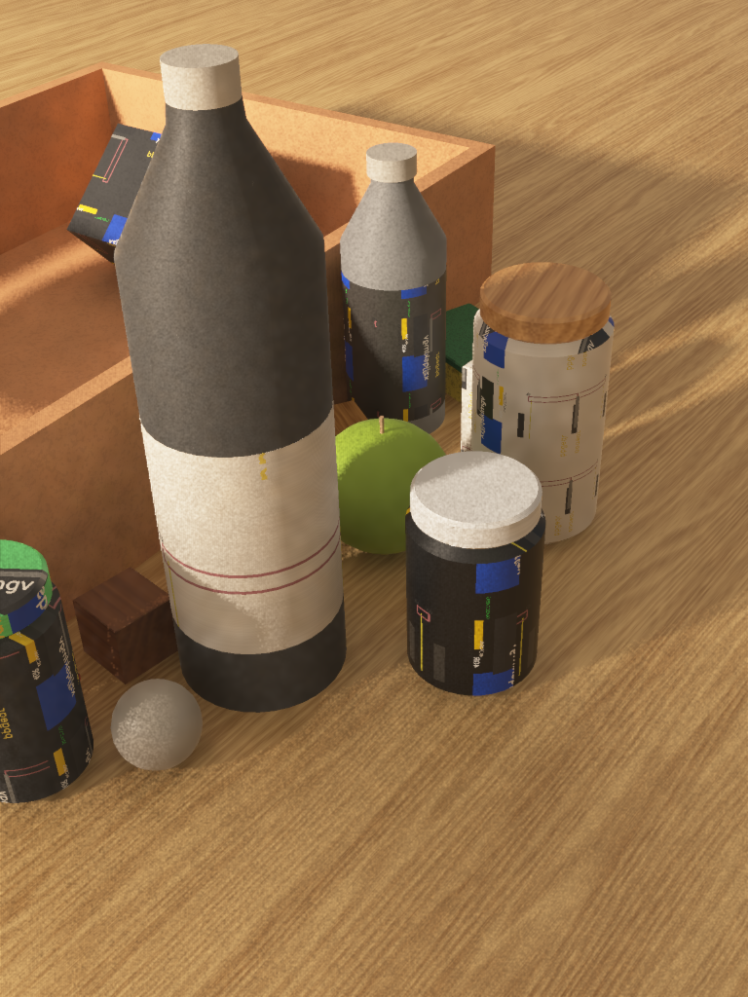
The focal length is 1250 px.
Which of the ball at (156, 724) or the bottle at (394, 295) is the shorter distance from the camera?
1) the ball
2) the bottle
1) the ball
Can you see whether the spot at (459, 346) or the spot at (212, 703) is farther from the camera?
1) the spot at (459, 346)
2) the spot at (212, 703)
1) the spot at (459, 346)
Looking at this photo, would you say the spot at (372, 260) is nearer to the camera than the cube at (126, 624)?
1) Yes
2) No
2) No
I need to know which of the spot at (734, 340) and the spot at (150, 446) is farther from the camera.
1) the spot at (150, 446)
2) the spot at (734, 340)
2) the spot at (734, 340)
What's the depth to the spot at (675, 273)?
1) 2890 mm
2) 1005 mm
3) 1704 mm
2) 1005 mm
